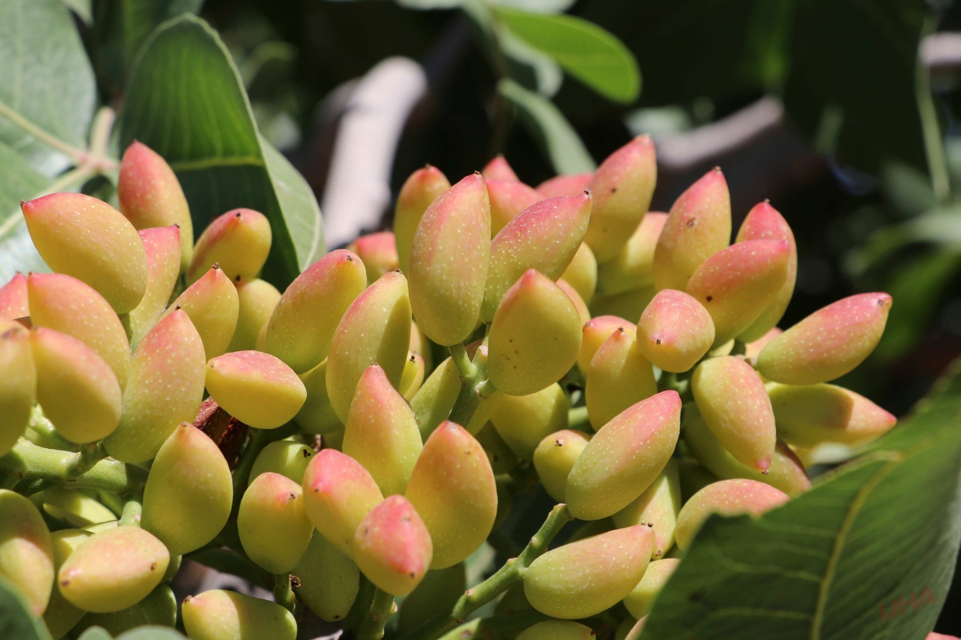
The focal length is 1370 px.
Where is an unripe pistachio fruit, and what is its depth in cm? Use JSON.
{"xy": [588, 573], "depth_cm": 18.2}
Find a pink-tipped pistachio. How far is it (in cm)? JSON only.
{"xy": [451, 262], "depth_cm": 18.5}
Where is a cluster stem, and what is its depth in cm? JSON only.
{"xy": [496, 579], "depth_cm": 18.9}
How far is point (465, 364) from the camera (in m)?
0.190
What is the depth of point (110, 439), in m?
0.178
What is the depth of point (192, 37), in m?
0.257
